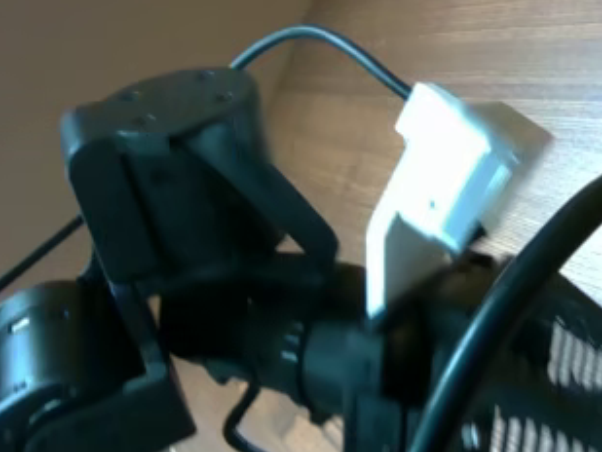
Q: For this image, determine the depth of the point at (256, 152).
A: 22.2 centimetres
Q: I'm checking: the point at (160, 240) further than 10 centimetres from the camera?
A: yes
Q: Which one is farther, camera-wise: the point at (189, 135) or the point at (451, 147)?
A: the point at (189, 135)
